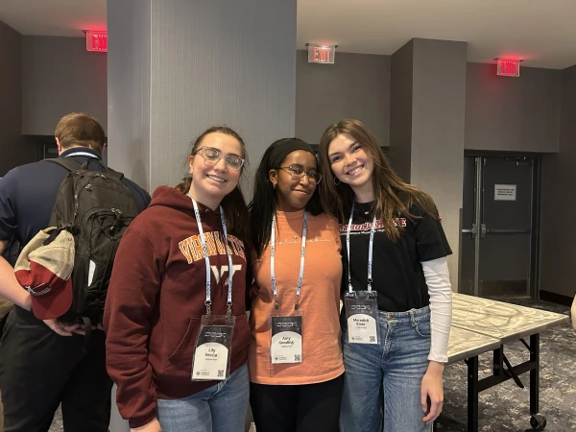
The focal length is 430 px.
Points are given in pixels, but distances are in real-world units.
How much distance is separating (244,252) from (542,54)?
513 cm

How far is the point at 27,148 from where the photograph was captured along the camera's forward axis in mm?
4527

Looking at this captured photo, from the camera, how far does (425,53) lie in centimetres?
448

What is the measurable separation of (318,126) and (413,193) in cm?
366

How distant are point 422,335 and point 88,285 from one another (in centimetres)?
100

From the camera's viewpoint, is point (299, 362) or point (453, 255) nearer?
point (299, 362)

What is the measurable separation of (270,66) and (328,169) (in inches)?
27.5

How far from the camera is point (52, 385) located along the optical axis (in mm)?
1382

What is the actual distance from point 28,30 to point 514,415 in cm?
528

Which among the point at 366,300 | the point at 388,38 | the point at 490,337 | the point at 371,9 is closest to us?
the point at 366,300

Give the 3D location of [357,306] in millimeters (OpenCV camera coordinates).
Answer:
(216, 281, 1320)

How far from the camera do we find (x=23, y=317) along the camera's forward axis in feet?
4.44

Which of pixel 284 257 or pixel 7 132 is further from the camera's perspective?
pixel 7 132

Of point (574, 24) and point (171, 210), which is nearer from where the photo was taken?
point (171, 210)

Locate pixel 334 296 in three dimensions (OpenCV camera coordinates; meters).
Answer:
(0.14, 0.25, 1.32)

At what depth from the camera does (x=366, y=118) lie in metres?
5.00

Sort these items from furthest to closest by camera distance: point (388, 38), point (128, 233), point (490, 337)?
point (388, 38), point (490, 337), point (128, 233)

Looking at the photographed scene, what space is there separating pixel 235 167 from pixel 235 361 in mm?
552

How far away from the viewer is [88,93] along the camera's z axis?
14.6 feet

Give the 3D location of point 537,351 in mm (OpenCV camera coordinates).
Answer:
(1562, 852, 2672)

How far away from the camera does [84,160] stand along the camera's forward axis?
1532 millimetres

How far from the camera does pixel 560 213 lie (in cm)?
551

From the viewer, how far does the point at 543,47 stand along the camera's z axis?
4.68m
